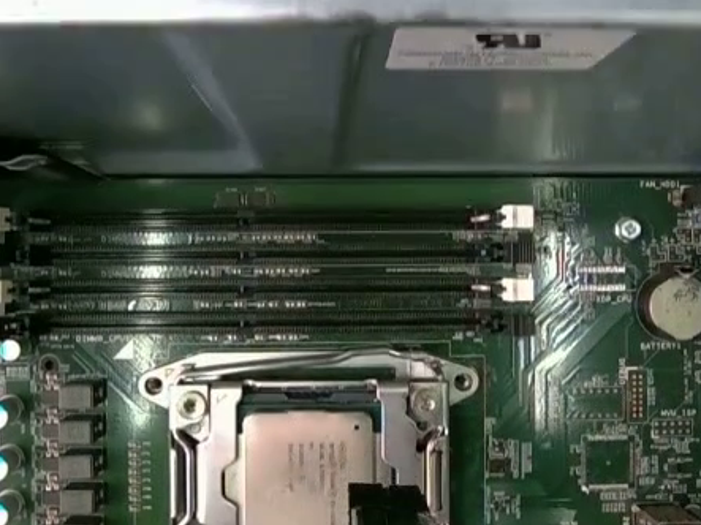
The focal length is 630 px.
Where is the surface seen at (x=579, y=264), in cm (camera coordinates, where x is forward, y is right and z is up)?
(19.6, 7.1, -0.1)

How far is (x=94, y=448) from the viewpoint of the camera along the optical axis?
0.619 feet

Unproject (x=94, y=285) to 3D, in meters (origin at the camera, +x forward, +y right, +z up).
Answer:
(0.187, -0.077, -0.007)

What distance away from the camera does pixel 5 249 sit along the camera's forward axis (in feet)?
0.57

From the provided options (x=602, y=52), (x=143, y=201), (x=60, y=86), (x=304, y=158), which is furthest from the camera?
(x=143, y=201)

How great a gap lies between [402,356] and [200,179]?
8.1 centimetres

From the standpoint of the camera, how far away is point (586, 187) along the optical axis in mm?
196

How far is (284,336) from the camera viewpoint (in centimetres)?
19.1

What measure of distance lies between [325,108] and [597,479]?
0.495ft

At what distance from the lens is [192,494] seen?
18.6cm

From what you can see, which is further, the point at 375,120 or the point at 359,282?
the point at 359,282

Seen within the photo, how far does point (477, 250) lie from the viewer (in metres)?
0.19

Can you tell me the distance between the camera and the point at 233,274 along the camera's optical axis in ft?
0.62

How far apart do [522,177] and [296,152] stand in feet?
0.25

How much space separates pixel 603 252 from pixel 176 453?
144 millimetres

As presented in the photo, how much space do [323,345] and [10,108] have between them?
0.11 meters

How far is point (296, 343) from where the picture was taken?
191 millimetres

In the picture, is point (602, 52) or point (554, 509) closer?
point (602, 52)

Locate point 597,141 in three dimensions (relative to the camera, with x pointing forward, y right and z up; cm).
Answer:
(14.8, 5.8, 2.9)

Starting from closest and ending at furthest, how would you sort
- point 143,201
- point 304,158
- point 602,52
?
point 602,52 < point 304,158 < point 143,201

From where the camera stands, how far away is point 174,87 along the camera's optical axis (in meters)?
0.10

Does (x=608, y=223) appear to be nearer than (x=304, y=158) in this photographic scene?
No

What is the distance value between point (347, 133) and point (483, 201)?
0.07 m
